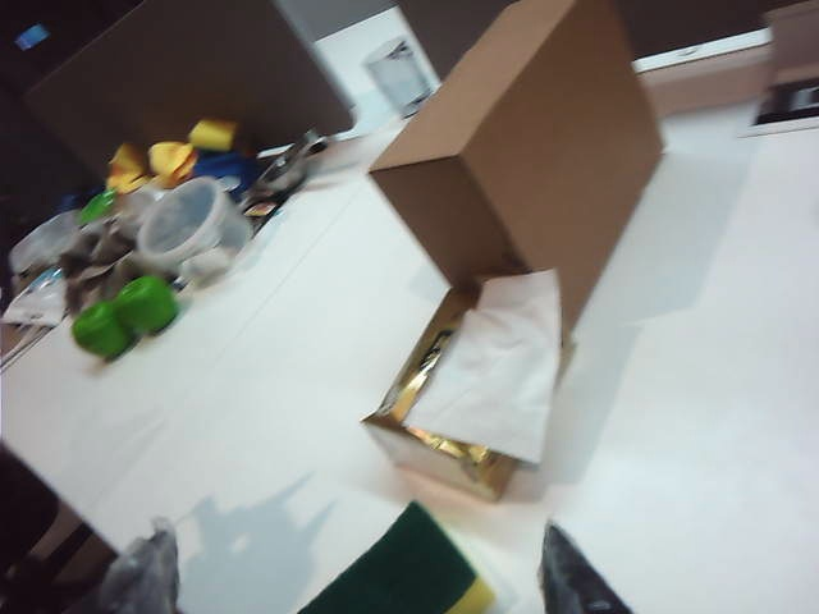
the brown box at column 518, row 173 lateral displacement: 70 mm to the right
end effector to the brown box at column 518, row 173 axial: 313 mm
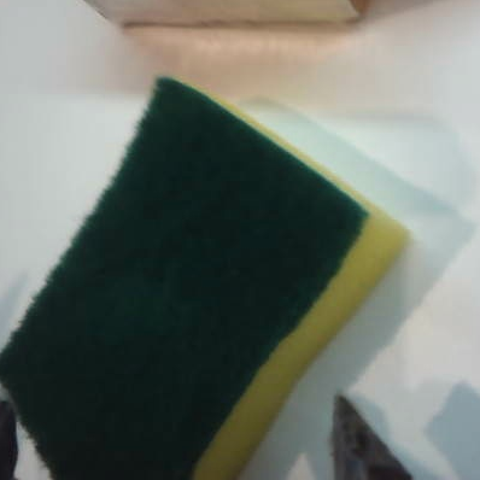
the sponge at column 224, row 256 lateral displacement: 8 mm to the right
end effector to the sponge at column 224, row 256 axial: 35 mm
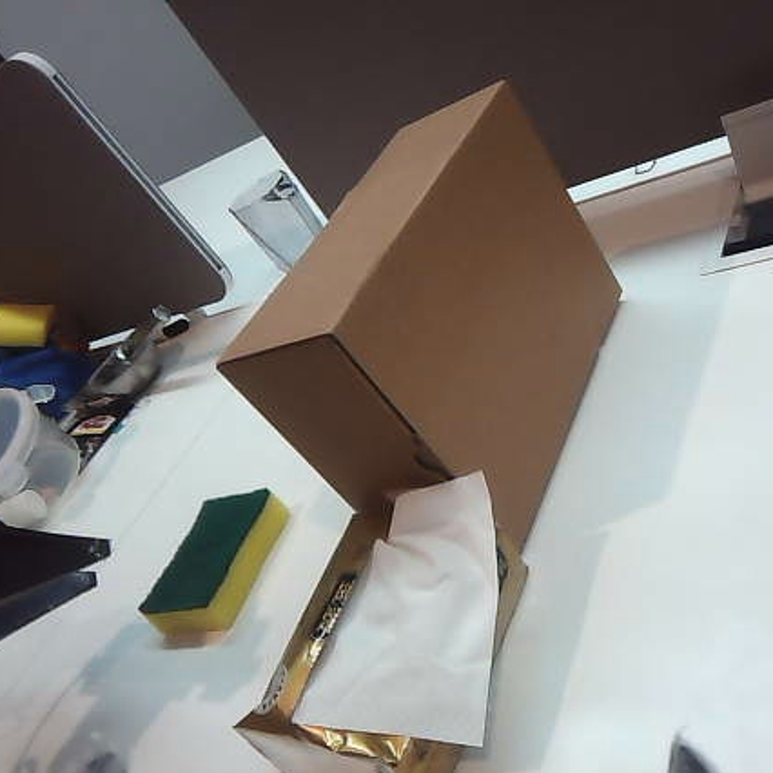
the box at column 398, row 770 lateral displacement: 28 mm to the left
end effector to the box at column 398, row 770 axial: 162 mm
